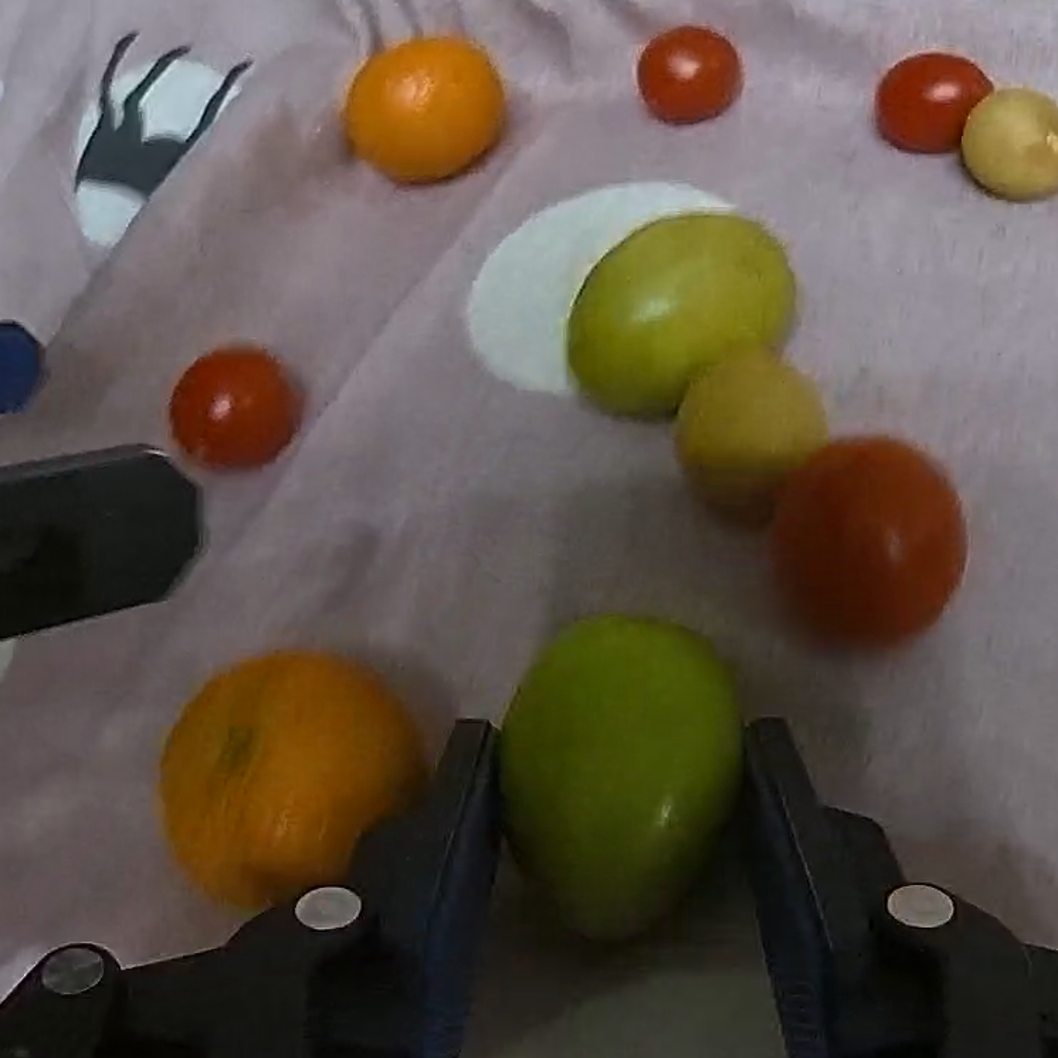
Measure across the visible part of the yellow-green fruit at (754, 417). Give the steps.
Real span ≈ 2.4 cm
Endpoints: (697, 491), (794, 367)
Span in pixels = √((794 - 697)² + (491 - 367)²) = 157 px
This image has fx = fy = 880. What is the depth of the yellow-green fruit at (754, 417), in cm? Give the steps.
Distance = focal length · real span / span in pixels = 880 · 2.4 / 157 = 13.5 cm
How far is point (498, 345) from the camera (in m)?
0.181
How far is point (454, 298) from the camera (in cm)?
19.3
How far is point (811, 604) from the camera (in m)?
0.113
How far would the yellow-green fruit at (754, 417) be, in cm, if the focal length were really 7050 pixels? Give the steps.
Distance = focal length · real span / span in pixels = 7050 · 2.4 / 157 = 107.8 cm
